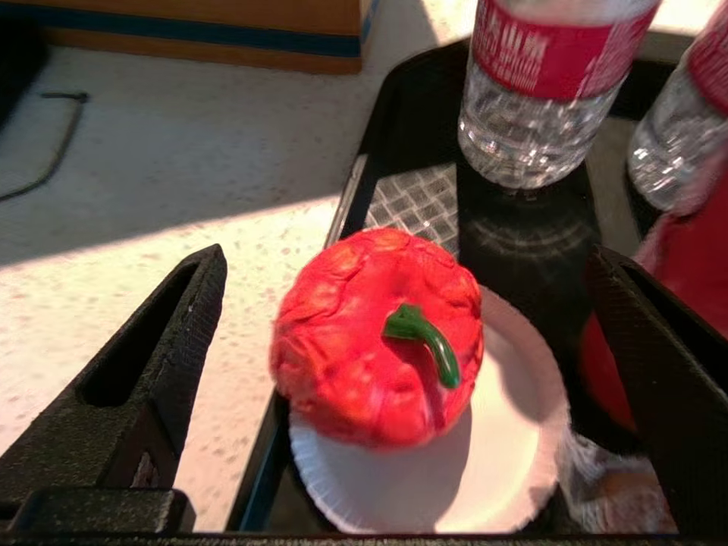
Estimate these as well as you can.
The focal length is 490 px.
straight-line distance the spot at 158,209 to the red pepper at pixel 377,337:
6.8in
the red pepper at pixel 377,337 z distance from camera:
6.0in
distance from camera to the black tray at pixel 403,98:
11.5in
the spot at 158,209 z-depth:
10.6in
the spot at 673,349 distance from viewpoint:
3.4in
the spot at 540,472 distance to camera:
7.3in
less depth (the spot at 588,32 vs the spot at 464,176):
The spot at 588,32
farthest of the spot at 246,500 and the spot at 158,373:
The spot at 246,500
